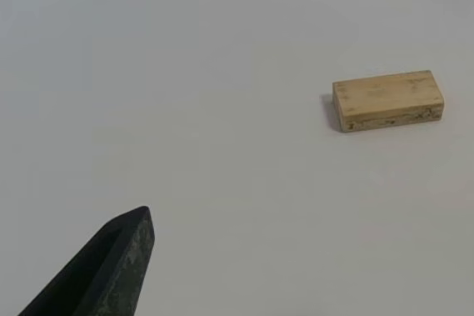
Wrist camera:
The distance from the camera to the wooden block near (389, 100) is 307 millimeters.
The span of the wooden block near (389, 100) along its longest direction is 62 millimeters.
